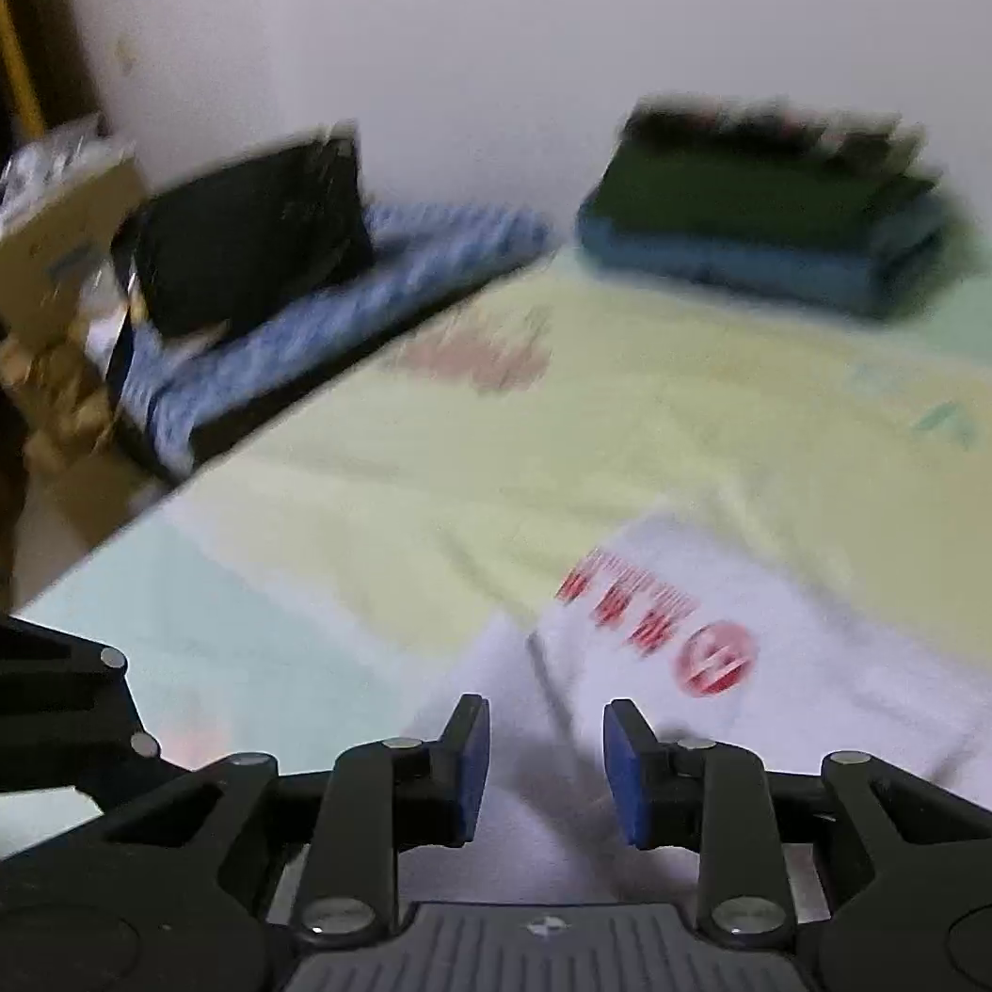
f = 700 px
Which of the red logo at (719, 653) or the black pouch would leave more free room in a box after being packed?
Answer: the red logo
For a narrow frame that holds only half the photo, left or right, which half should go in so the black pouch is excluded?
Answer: right
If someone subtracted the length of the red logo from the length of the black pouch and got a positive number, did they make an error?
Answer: no
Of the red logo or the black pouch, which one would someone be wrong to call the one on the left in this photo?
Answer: the red logo
